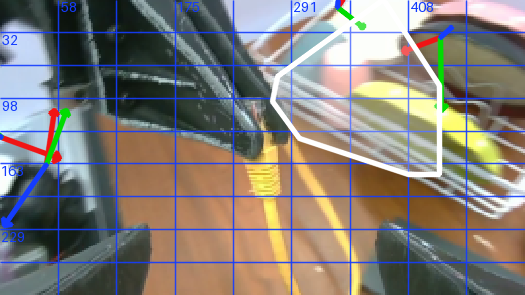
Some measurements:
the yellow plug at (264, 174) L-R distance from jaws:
Right: 1 mm.
